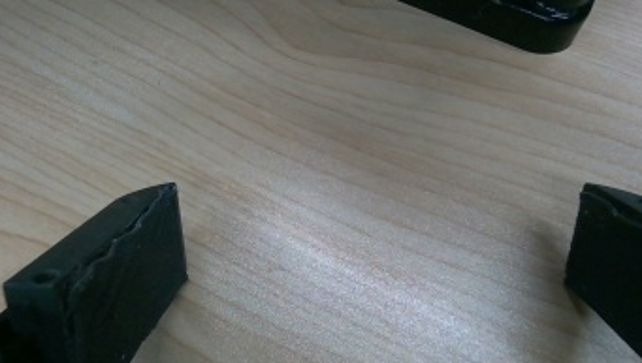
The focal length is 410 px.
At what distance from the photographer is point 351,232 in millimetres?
102

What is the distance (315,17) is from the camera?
0.442 feet

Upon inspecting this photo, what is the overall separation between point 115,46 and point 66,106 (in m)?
0.025

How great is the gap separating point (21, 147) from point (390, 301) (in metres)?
0.109

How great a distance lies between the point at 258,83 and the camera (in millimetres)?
124

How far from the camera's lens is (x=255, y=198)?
0.352 feet

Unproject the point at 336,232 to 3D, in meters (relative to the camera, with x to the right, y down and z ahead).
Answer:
(0.004, 0.013, 0.102)

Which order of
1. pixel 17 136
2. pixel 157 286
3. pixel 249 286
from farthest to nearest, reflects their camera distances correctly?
1. pixel 17 136
2. pixel 249 286
3. pixel 157 286

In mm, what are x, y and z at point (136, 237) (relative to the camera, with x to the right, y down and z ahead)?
(-30, 9, 69)

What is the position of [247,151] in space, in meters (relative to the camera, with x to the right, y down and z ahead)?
(-0.020, -0.008, 0.114)

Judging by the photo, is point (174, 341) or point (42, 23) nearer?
point (174, 341)

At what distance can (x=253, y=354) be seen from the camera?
0.091 metres

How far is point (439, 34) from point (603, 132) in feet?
0.185

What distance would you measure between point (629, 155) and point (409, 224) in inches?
2.56

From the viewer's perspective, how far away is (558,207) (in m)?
0.102

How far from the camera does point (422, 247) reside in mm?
99

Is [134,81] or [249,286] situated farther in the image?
[134,81]

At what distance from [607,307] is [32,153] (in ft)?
0.471

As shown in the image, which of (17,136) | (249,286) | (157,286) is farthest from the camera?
(17,136)

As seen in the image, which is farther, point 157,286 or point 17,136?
point 17,136

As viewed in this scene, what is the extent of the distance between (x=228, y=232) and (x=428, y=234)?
0.050 meters

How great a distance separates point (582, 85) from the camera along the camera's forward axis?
0.388 feet

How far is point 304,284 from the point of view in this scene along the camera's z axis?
0.318ft
